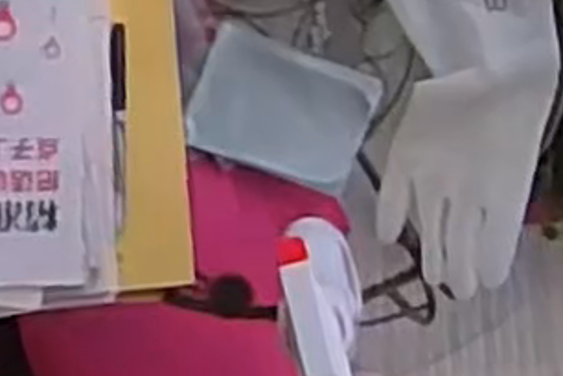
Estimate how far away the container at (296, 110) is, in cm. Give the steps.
Endpoints: (199, 76), (362, 144)
Real size ≈ 15.7 cm
Size in pixels = √((362 − 199)² + (144 − 76)²) = 177 px
Focal length ≈ 1290 px
Depth = focal length × real size ÷ size in pixels = 1290 × 15.7 ÷ 177 = 114.4 cm
